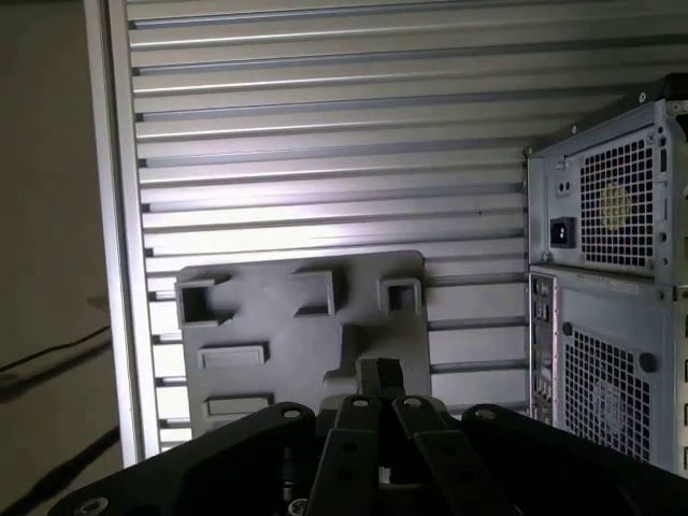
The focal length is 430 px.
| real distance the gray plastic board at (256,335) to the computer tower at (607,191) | 291 mm |
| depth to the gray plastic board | 375 mm |
